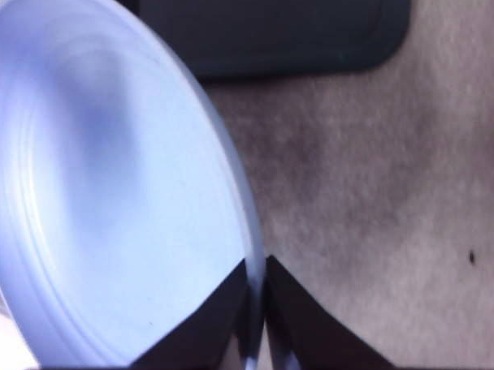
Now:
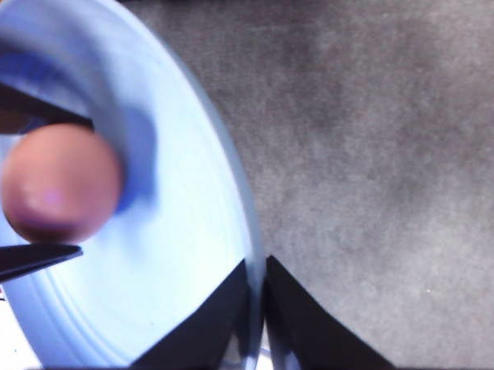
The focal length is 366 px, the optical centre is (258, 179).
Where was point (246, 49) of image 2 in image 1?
hidden
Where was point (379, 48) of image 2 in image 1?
[327, 144]
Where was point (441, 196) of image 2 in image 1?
[383, 275]
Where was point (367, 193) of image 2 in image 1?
[321, 270]
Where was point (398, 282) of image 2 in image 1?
hidden
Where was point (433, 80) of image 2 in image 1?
[371, 174]
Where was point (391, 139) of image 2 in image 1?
[339, 222]
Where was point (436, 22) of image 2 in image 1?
[371, 127]
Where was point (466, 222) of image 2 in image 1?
[405, 299]
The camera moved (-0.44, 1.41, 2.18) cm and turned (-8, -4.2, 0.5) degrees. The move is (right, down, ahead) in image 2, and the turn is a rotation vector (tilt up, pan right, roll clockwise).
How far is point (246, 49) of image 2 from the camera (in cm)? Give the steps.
Match in image 1: hidden, so can't triangulate
Depth ~ 21.4 cm
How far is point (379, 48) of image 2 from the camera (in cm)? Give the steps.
Match in image 1: (327, 144)
Lens distortion: small
Without the rotation = (327, 144) rotated by (8, 4.2, -0.5) degrees = (357, 90)
Disparity in y = 90 - 48 = 42 px
Pixels from centre = 90 - 179 = -89 px
Depth = (focal length * move down - pixels from centre * move ahead) / disparity = (366 * 1.41 - (-89) * 2.18) / 42 = (516.06 - (-194.02)) / 42 = 710.08 / 42 = 16.9 cm
